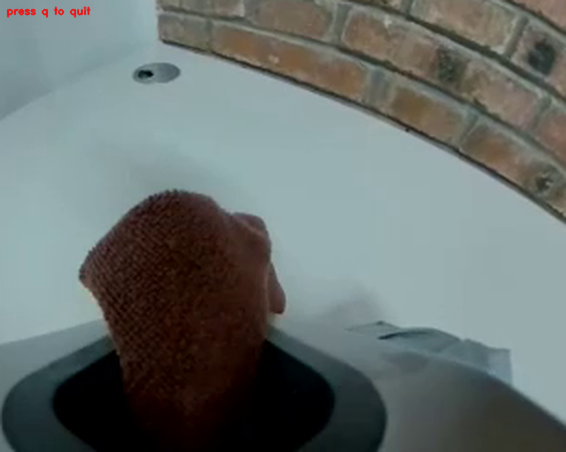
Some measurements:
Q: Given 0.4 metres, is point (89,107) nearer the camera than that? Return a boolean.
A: true
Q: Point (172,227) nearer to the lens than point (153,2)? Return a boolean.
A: true
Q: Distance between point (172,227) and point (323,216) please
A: 0.193 metres
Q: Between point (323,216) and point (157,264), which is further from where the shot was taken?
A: point (323,216)
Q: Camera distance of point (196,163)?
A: 0.250 metres
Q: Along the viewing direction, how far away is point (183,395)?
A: 0.069 metres
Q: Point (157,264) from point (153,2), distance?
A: 0.493 metres
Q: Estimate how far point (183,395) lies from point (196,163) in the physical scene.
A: 0.217 metres
